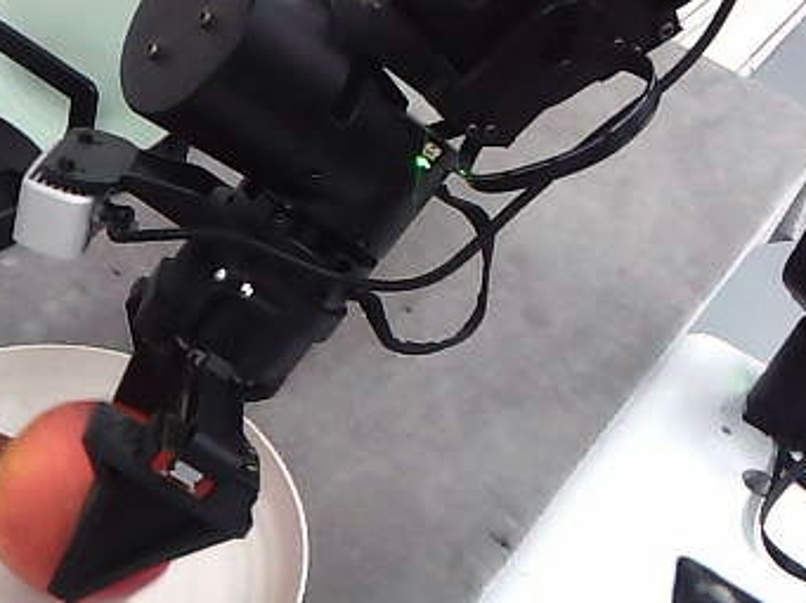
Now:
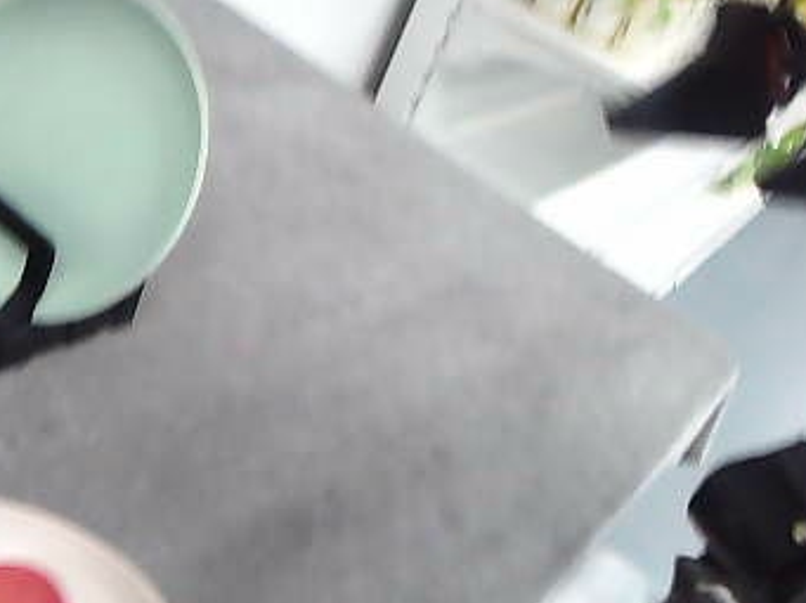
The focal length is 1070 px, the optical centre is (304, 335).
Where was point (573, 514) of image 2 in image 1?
[663, 299]
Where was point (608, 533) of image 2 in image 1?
[698, 318]
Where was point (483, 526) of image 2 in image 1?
[569, 320]
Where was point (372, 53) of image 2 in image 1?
out of view
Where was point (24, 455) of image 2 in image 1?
[97, 300]
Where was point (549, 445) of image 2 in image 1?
[632, 234]
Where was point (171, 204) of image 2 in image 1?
hidden
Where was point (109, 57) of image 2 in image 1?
out of view
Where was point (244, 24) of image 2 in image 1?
out of view
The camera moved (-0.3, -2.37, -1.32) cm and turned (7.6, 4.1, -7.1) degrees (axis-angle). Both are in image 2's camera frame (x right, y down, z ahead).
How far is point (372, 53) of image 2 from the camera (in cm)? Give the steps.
In image 1: out of view, so can't triangulate
Depth by eye ≈ 187.1 cm
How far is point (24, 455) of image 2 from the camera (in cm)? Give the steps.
In image 1: (97, 300)
Lens distortion: small
Corrected for the turn = (97, 300) rotated by (-7.6, -4.1, 7.1) degrees = (13, 412)
Parallax in y = 412 - 455 = -43 px
Pixels from centre = 412 - 335 = 77 px
Depth = (focal length × move down - pixels from centre × move ahead) / parallax = (1070 × (-2.37) - 77 × (-1.32)) / (-43) = (-2535.9 - (-101.64)) / (-43) = -2434.26 / (-43) = 56.6 cm
